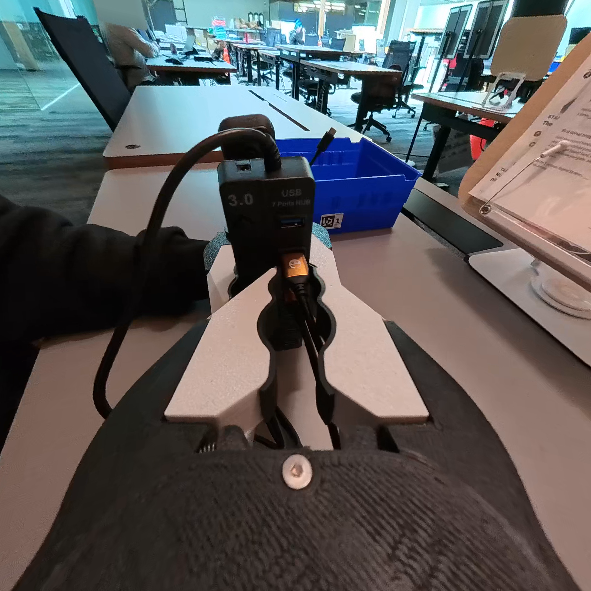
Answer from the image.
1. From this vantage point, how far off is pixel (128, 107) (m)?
about 0.991 m
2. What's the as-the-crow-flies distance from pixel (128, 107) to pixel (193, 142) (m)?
about 0.543 m
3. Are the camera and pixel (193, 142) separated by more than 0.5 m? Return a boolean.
true
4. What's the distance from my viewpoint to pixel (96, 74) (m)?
about 0.972 m
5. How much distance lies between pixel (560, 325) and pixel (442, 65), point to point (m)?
about 4.616 m
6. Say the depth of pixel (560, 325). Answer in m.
about 0.326 m
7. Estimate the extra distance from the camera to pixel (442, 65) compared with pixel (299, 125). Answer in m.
about 2.442 m
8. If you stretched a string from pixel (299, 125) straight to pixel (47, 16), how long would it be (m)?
about 0.823 m
